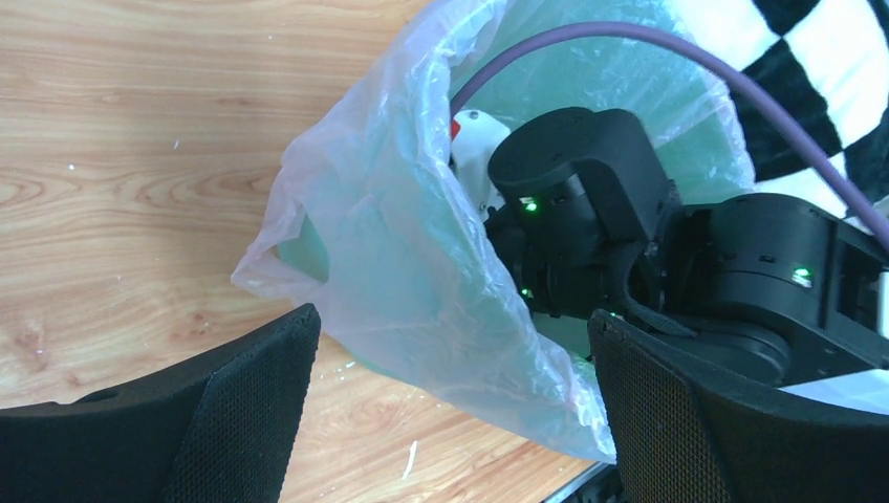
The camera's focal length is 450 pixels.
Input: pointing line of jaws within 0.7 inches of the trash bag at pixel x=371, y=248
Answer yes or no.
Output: No
